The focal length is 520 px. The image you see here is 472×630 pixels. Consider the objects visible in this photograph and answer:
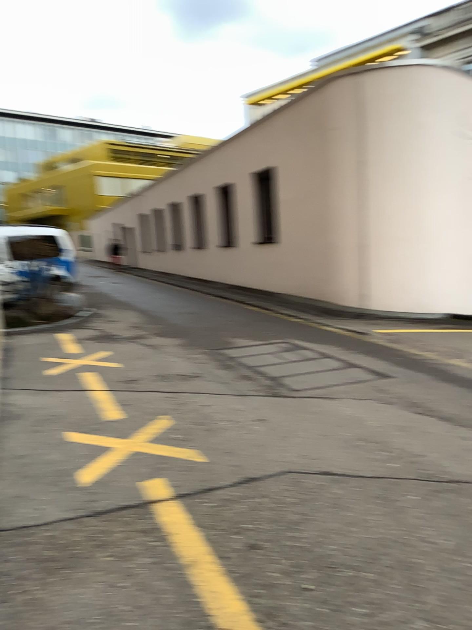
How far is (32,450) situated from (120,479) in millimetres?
872

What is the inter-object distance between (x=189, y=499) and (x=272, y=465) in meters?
0.67

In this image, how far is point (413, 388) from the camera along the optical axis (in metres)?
4.94

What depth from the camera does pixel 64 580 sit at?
7.49 ft

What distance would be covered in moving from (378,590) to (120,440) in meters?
2.24

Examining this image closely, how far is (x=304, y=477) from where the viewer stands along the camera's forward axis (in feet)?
10.6

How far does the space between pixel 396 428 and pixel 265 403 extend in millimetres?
1171

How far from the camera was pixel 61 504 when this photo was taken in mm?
2957

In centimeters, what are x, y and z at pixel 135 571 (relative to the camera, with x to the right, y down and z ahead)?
(-45, 118, 235)

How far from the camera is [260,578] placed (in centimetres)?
229

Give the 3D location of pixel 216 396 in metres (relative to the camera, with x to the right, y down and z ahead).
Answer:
(-0.18, 0.83, 4.91)

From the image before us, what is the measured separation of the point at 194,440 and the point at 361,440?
4.02 ft

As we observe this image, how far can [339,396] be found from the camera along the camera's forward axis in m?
4.81

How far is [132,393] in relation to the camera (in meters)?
5.00

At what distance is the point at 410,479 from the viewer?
10.4ft

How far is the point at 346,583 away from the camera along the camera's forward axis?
2242mm

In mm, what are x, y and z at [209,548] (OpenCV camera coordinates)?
(-126, 1163, 2516)
